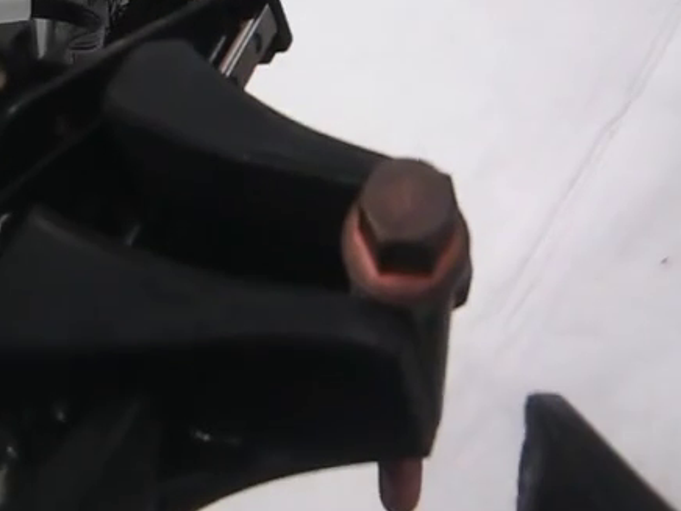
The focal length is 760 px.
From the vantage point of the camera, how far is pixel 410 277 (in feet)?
0.342

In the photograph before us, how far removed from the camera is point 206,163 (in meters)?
0.127

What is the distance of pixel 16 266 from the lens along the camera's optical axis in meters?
0.119

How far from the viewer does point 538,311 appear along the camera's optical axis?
1.282 feet

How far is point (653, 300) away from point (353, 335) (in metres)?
0.295

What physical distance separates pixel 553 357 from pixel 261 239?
27.8 centimetres

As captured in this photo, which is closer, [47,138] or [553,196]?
[47,138]

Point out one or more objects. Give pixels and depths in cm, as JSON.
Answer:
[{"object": "bolt", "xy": [406, 230], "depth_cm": 10.4}]

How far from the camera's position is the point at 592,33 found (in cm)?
45.1

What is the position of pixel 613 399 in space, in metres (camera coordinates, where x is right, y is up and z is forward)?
(0.124, -0.065, 0.356)

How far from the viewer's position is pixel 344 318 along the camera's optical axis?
104mm

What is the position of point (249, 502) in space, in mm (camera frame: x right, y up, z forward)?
(-51, -138, 446)

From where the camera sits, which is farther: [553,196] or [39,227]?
[553,196]

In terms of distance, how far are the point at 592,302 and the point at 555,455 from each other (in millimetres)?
288

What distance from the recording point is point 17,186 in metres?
0.133

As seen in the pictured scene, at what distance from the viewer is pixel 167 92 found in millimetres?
132

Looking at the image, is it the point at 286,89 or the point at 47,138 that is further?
the point at 286,89

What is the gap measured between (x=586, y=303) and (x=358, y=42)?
0.917 ft
